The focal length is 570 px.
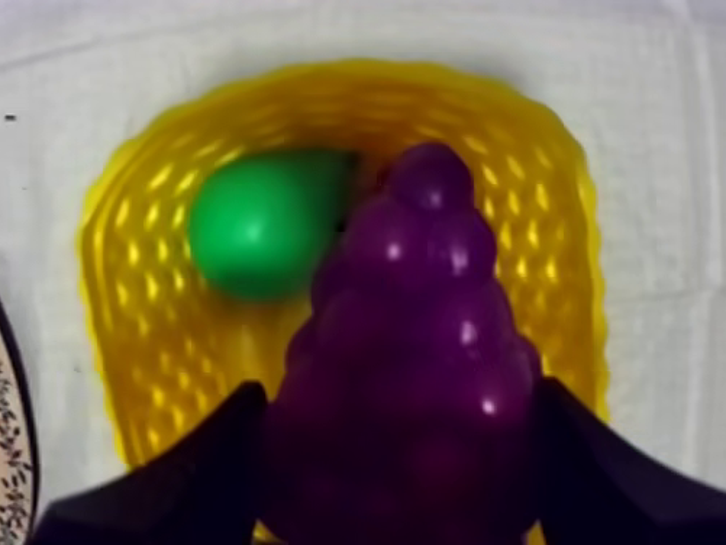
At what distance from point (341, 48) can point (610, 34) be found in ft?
0.499

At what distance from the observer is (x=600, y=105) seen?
28.0cm

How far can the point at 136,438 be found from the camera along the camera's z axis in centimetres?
18.9

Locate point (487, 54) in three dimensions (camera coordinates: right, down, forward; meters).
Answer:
(0.064, -0.116, 0.277)

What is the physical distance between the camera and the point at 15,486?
0.932 ft

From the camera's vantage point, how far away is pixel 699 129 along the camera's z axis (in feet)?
0.927

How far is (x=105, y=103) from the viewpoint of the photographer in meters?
0.273

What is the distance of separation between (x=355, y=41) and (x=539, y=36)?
0.100 metres

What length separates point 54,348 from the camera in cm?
28.5

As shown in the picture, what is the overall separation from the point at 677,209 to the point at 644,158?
0.120ft

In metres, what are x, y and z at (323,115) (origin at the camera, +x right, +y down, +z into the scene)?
(-0.015, -0.059, 0.207)

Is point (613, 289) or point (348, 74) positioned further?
point (613, 289)

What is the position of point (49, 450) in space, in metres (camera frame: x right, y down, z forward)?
(-0.191, 0.105, 0.290)

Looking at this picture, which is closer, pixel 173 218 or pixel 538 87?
pixel 173 218

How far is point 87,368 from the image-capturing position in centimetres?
28.6

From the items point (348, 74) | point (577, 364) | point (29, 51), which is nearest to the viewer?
point (348, 74)

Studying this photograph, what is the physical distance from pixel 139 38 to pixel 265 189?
0.134 metres

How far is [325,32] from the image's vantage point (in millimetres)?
274

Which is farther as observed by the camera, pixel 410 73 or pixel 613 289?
pixel 613 289

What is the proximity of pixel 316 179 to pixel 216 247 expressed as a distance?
0.050m

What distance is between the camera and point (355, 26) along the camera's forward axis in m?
0.274

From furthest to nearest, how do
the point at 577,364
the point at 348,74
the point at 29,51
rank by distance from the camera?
the point at 29,51
the point at 577,364
the point at 348,74

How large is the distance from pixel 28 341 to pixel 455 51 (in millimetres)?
288
